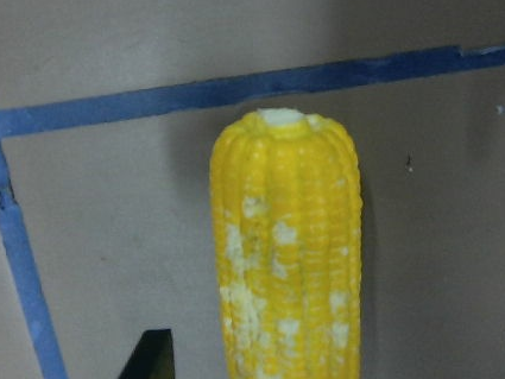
The horizontal and vertical correction to target the corn at x=286, y=203 is 15mm to the left and 39mm up.
The corn at x=286, y=203 lies ahead of the gripper tips, along the gripper axis, by 7mm.
